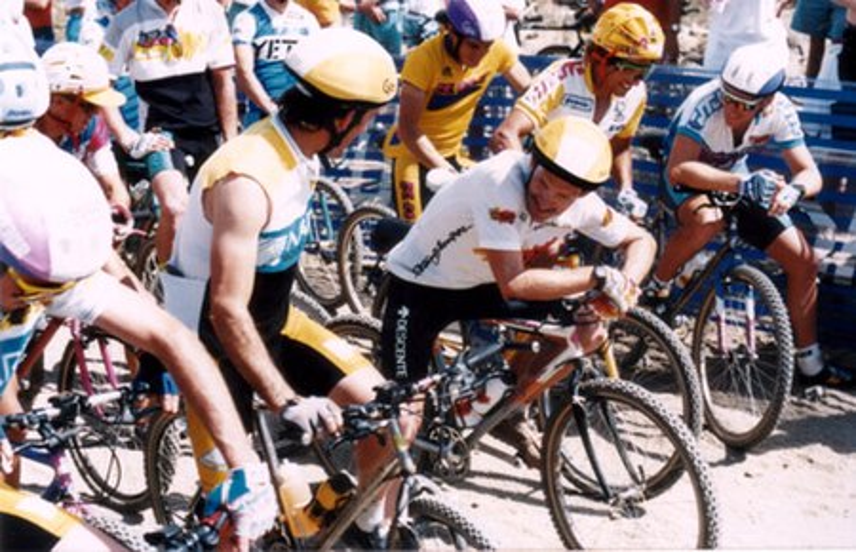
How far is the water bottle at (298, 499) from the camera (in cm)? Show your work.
Edge pixels: (290, 461), (304, 538)
Physical size ≈ 26.9 cm
Size in the image = √((304 − 290)² + (538 − 461)²) = 78 px
Focal length ≈ 1360 px
Distance = focal length × physical size / size in the image = 1360 × 26.9 / 78 = 469.0 cm
